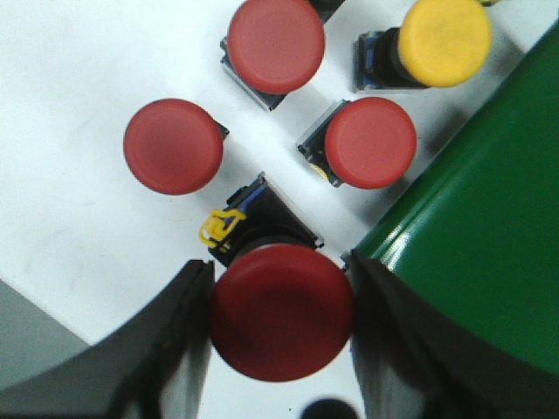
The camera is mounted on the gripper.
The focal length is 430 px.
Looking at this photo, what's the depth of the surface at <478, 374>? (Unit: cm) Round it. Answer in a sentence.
The surface at <478, 374> is at a depth of 6 cm.
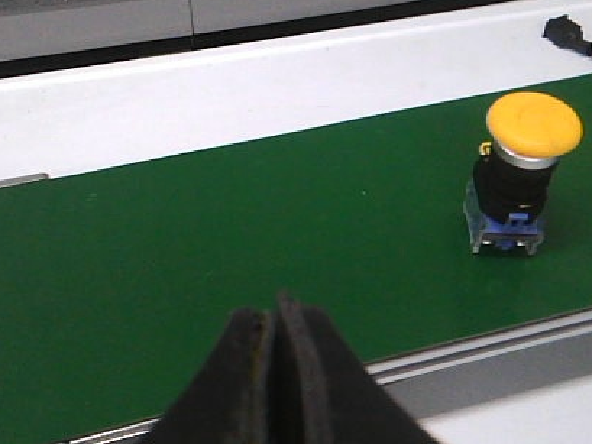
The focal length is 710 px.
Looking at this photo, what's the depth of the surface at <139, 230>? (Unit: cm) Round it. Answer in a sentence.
The surface at <139, 230> is at a depth of 35 cm.
